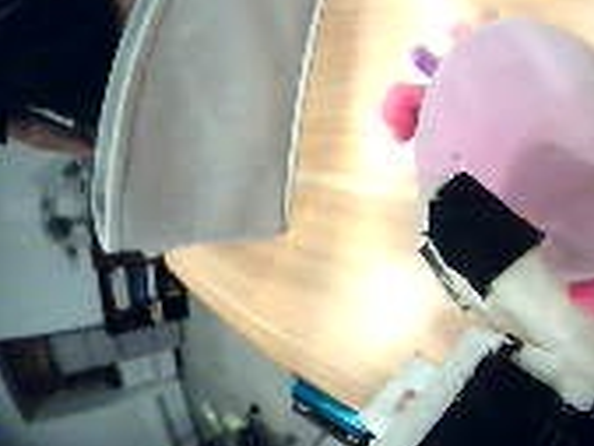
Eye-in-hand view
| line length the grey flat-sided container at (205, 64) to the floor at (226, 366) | 234.8 centimeters |
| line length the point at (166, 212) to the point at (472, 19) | 26.1 centimeters |
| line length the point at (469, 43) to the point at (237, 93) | 17.7 centimeters |
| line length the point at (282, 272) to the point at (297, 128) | 14.6 centimeters |
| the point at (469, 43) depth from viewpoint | 7.3 centimeters |
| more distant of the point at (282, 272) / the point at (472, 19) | the point at (282, 272) |
